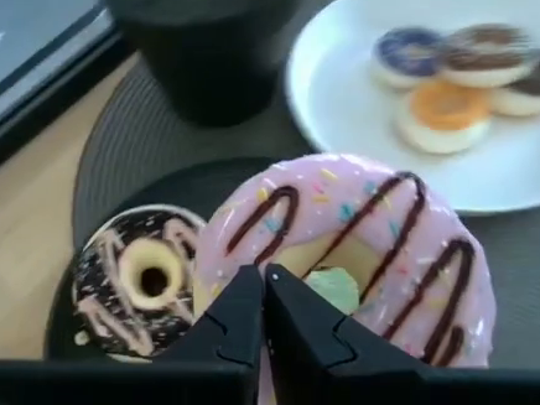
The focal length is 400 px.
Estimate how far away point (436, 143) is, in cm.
23.4
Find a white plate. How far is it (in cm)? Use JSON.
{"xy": [538, 161], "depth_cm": 23.3}
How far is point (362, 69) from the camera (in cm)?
28.5
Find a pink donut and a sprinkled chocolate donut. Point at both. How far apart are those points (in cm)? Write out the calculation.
Pink donut: pixel (331, 211), depth ≈ 10.9 cm
Sprinkled chocolate donut: pixel (133, 268), depth ≈ 20.6 cm
Difference in the image plane ≈ 7.9 cm
Depth difference = 20.6 − 10.9 = 9.7 cm
Total distance = √(difference in the image plane² + depth difference²) = √(7.9² + 9.7²) = 12.5 cm
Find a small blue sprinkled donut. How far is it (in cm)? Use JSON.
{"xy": [408, 46], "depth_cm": 26.8}
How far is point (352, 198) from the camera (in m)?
0.109
